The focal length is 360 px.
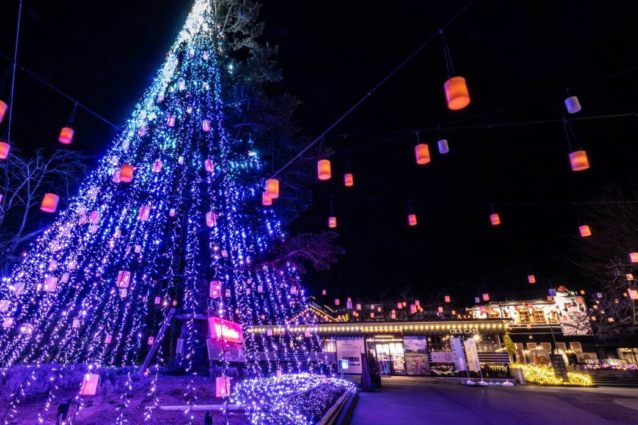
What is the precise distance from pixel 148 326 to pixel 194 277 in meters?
6.07

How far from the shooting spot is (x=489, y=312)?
1386 inches

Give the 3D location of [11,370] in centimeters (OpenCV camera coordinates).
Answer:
(-766, 392, 794)

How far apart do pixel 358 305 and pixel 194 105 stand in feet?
84.1

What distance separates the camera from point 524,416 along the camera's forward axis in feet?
33.6

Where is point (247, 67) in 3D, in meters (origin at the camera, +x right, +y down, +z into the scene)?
(-2.67, -5.22, 12.68)

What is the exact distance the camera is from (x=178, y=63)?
11819 millimetres

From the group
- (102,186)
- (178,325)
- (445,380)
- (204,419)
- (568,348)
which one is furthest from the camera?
(568,348)

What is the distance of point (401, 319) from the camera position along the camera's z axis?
31168 mm

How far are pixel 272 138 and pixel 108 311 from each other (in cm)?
927

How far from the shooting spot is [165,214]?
1114 centimetres

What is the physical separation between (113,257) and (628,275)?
768 inches

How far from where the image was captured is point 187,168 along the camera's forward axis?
36.6 ft

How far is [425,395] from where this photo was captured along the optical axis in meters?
14.5

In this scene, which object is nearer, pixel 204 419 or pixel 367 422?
pixel 204 419

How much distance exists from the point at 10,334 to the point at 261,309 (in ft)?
37.5

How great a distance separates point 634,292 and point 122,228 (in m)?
19.9

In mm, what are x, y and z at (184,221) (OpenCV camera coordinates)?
(-4527, 302, 11332)

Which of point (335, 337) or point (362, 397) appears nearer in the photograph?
point (362, 397)

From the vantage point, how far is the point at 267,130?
1269 cm

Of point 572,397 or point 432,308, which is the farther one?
point 432,308

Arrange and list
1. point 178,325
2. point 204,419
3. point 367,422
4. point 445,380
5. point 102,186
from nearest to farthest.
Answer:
point 204,419, point 367,422, point 102,186, point 178,325, point 445,380

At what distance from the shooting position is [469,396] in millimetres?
14787
